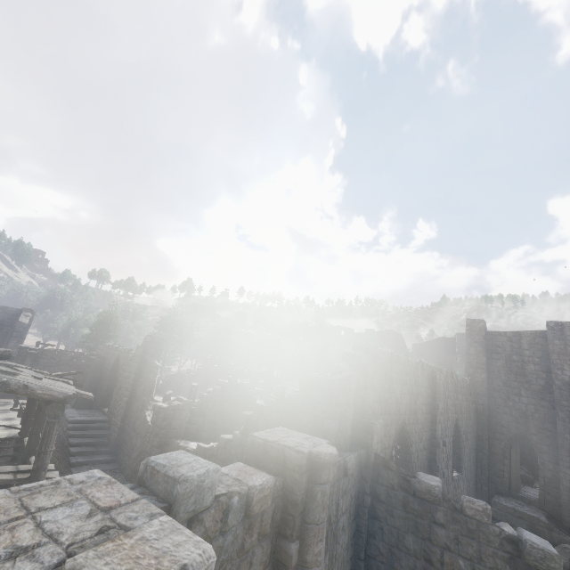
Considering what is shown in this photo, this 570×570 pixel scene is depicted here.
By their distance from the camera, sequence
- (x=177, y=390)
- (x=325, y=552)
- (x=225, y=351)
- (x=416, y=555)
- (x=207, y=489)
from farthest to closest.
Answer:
(x=225, y=351)
(x=177, y=390)
(x=416, y=555)
(x=325, y=552)
(x=207, y=489)

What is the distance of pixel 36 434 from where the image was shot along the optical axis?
10914 millimetres

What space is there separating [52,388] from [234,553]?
932 centimetres

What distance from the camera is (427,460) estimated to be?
13.9 m

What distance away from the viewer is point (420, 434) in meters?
13.6

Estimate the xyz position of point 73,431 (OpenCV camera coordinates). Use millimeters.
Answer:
(-13220, 9157, 17812)

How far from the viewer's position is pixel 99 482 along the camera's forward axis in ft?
10.1

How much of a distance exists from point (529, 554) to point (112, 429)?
20567mm

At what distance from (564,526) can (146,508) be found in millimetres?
25887

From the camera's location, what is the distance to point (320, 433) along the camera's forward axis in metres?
8.13

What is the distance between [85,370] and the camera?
23516 mm

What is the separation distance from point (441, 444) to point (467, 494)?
7.87 meters

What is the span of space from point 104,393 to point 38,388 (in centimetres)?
1519

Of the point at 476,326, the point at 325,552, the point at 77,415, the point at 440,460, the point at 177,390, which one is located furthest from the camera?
the point at 177,390

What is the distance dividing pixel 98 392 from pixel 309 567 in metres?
24.5

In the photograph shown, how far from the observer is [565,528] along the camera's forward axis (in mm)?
16719

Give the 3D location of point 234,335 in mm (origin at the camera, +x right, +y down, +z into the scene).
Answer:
(-10539, 10539, 59688)

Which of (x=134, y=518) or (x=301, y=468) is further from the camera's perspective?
(x=301, y=468)

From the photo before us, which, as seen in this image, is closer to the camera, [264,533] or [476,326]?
[264,533]

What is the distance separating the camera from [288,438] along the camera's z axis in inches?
233

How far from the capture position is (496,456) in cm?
2036

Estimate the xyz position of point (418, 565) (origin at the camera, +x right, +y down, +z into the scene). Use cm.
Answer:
(363, 766, 777)
